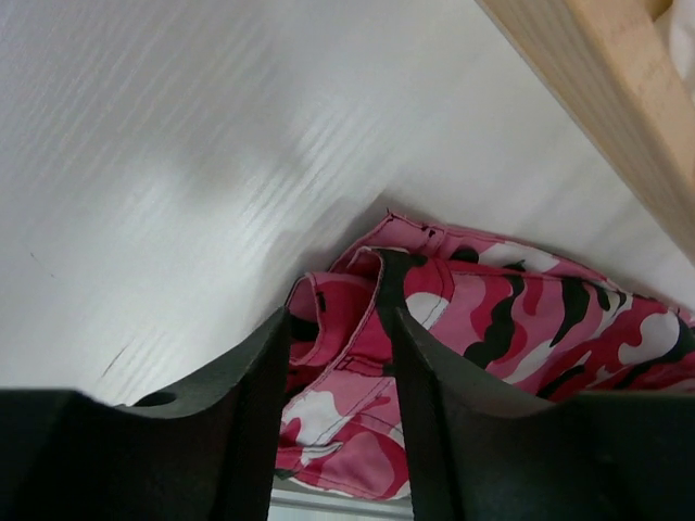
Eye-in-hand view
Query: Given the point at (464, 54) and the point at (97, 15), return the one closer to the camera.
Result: The point at (97, 15).
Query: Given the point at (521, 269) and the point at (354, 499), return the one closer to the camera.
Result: The point at (521, 269).
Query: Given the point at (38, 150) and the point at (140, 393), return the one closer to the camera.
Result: The point at (38, 150).
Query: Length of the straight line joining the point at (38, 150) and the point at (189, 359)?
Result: 11.6 centimetres.
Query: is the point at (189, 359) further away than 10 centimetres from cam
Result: Yes.
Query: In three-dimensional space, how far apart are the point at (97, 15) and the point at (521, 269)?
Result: 22.4 centimetres.
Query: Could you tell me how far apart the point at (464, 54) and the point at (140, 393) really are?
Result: 21.9 centimetres.
